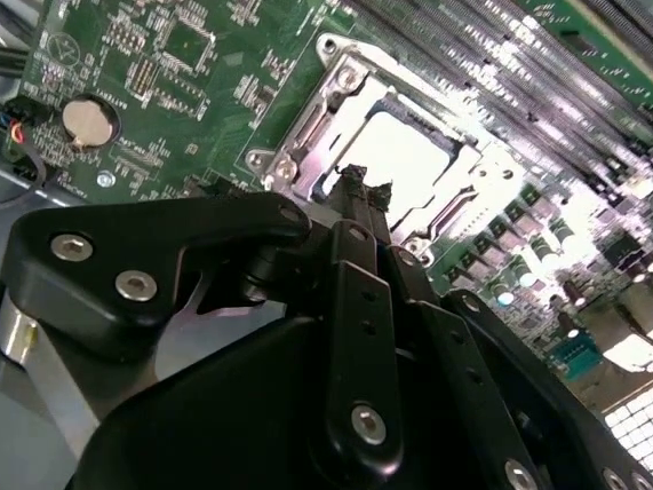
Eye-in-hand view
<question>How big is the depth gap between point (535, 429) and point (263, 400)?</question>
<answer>approximately 0.026 m</answer>
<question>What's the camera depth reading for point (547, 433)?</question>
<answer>approximately 0.092 m</answer>
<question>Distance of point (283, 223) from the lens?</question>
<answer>approximately 0.106 m</answer>
